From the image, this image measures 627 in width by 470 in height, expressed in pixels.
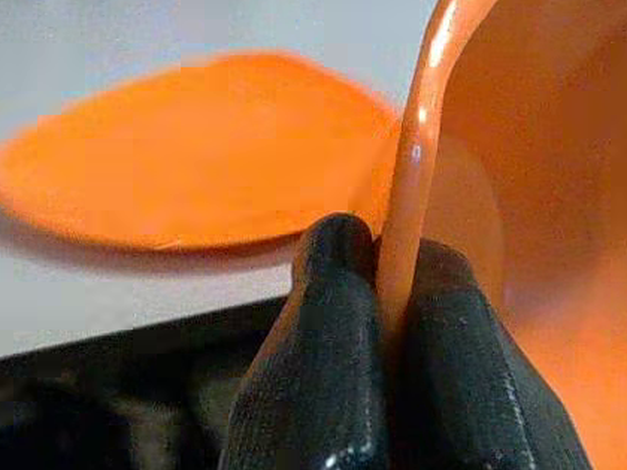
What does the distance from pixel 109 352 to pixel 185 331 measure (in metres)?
0.030

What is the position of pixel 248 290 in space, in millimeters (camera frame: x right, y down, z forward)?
(-26, 22, 245)

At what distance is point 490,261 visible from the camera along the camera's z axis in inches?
7.34

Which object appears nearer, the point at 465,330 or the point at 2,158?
the point at 465,330

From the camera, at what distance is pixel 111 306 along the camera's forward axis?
0.799 ft

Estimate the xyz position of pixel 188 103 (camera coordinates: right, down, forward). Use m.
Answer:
(-0.080, -0.084, 0.388)

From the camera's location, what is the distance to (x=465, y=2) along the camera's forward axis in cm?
8.2

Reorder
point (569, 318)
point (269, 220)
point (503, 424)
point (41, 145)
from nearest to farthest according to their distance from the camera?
point (503, 424) → point (569, 318) → point (269, 220) → point (41, 145)

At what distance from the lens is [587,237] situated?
196mm

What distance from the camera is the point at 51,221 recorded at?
10.82 inches

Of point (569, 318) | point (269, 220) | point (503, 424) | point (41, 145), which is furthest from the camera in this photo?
point (41, 145)

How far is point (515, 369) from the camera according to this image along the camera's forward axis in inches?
2.50

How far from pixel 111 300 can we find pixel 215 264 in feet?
0.145

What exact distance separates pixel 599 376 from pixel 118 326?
0.171 m

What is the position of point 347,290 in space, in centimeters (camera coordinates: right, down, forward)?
(0.4, 0.7, 7.1)

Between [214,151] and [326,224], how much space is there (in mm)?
262

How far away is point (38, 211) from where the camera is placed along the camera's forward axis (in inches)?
10.97

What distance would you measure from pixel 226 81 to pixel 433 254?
1.159 ft

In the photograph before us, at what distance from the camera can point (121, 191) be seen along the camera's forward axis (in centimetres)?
29.9

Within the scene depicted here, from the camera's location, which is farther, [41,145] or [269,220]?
[41,145]

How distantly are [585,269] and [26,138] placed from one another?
29.2cm

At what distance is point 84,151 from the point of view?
13.15 inches

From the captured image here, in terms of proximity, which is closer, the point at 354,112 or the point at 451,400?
the point at 451,400
